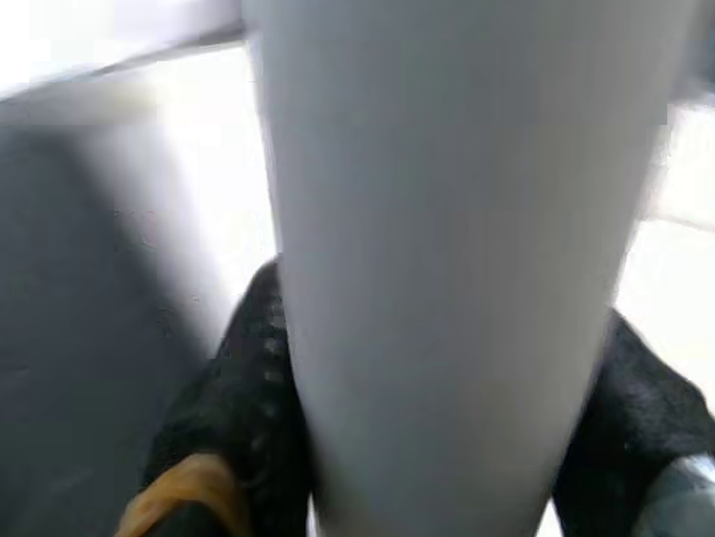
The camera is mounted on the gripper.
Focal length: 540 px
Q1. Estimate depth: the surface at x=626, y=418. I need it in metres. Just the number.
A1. 0.057

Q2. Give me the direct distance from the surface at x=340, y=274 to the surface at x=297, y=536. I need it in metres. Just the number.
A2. 0.031

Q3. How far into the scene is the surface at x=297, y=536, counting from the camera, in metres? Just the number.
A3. 0.061

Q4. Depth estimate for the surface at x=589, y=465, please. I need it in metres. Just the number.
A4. 0.060

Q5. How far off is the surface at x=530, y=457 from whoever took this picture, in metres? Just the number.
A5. 0.058

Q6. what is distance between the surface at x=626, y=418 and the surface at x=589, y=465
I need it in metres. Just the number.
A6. 0.007

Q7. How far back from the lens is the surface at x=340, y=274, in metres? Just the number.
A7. 0.052

